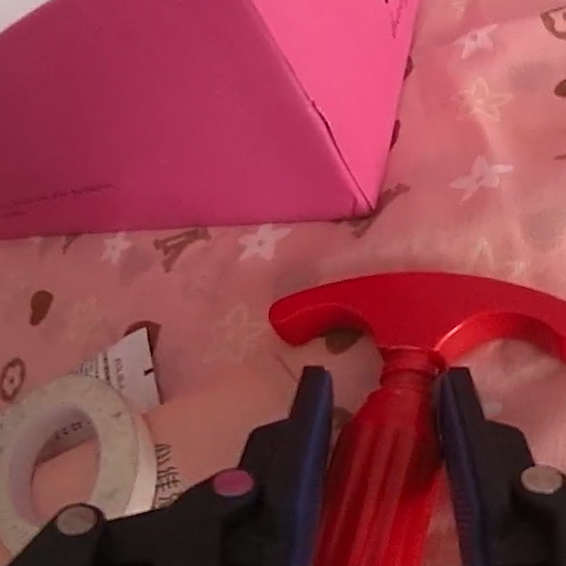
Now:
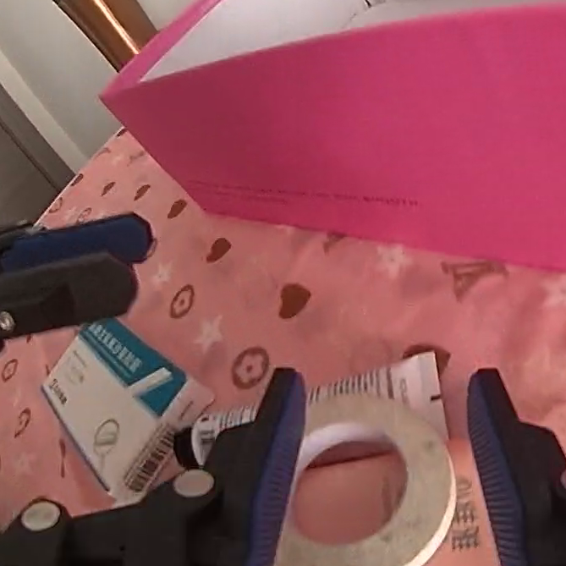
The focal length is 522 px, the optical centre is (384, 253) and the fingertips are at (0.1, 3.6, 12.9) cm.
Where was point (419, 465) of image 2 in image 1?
[111, 437]
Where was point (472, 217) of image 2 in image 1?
[158, 183]
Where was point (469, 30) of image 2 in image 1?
[77, 4]
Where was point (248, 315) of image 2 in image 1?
[8, 329]
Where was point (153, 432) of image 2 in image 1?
out of view
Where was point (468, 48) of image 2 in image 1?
[82, 21]
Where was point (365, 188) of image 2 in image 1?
[71, 181]
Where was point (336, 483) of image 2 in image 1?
[61, 470]
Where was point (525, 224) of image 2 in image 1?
[210, 183]
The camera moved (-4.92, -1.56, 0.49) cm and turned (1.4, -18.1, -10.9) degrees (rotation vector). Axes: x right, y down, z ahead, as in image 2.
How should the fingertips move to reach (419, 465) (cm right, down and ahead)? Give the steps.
In image 1: (111, 437)
Lens distortion: too large to triangulate
Depth by eye: about 12.7 cm
Right of the camera: about 0.9 cm
Down from the camera: about 5.5 cm
From the fingertips = (right, down, depth) - fingertips = (0.9, 5.5, 12.7) - (0.1, 3.6, 12.9) = (0.8, 1.9, -0.2) cm
If I closed now, would that point be between the fingertips? maybe
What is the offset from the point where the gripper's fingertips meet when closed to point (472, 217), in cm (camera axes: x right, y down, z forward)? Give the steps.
In image 1: (158, 183)
Lens distortion: too large to triangulate
Depth by eye: about 18.3 cm
Right of the camera = (x - centre x) * depth / focal length = (472 - 384) * 18.3 / 522 = 3.1 cm
Down from the camera = (y - centre y) * depth / focal length = (217 - 253) * 18.3 / 522 = -1.3 cm
From the fingertips = (right, down, depth) - fingertips = (3.1, -1.3, 18.3) - (0.1, 3.6, 12.9) = (3.0, -4.9, 5.4) cm
If I closed now, would that point be between the fingertips? no
